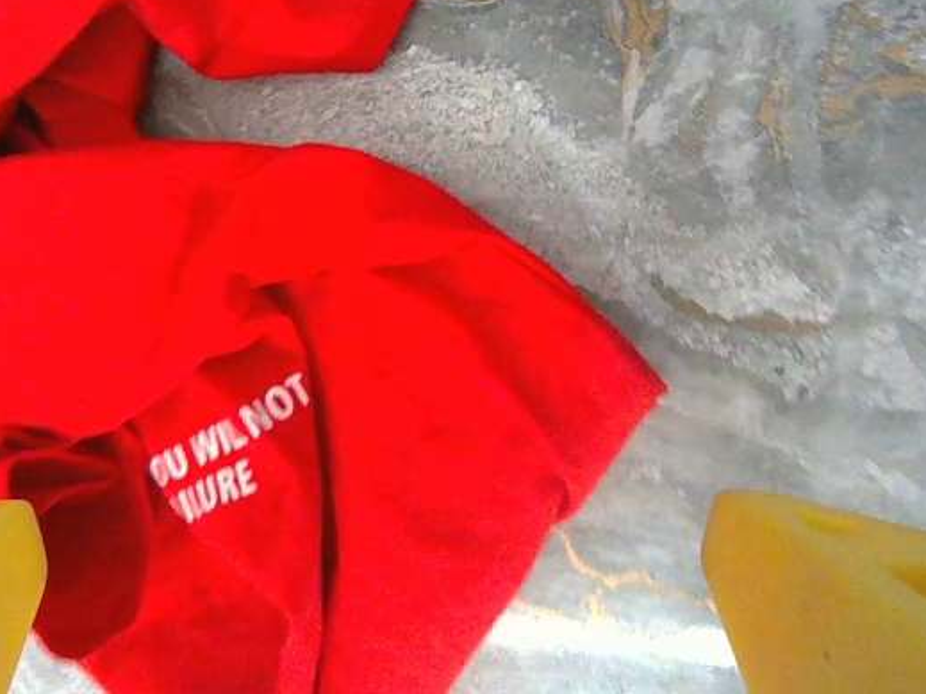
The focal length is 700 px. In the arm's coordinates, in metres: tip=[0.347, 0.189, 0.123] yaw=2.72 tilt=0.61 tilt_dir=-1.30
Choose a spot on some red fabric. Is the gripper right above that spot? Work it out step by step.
Red fabric: at (45, 293)
Spot straight below the gripper: (511, 415)
Error right in the picture ≈ -0.127 m
Error up in the picture ≈ 0.031 m
Picture right, in the arm's axes = (cos(yaw), sin(yaw)) = (cos(2.72), sin(2.72)) = (-0.912, 0.409)
Picture up, in the arm's axes = (-sin(yaw), cos(yaw)) = (-0.409, -0.912)
Move = error right · picture right + error up · picture up = -0.127 · (-0.912, 0.409) + 0.031 · (-0.409, -0.912) = (0.103, -0.080) m
Target = tip + move = (0.347, 0.189) + (0.103, -0.080) = (0.450, 0.109) m
Length of the move = √(0.103² + (-0.080)²) = 0.130 m
Lined up (within 0.02 m)? 0.130 ≥ 0.02, so no
